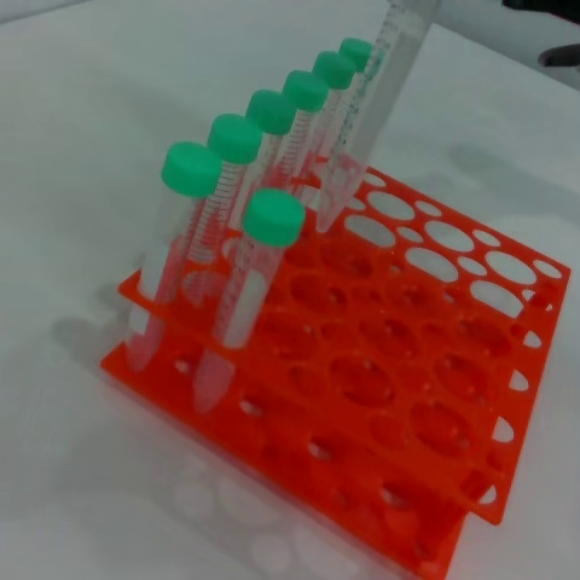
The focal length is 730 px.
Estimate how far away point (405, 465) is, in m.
0.271
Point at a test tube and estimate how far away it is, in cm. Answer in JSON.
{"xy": [192, 166], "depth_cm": 26.1}
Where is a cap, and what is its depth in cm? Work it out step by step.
Location: (274, 216)
Edges: (246, 208), (301, 226)
Size in pixels = √((301 − 246)² + (226 − 208)²) = 58 px
True size ≈ 2.0 cm
Distance from the camera = focal length × true size / size in pixels = 730 × 2.0 / 58 = 25.2 cm
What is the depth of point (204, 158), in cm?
26.6
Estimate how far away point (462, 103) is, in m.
0.712
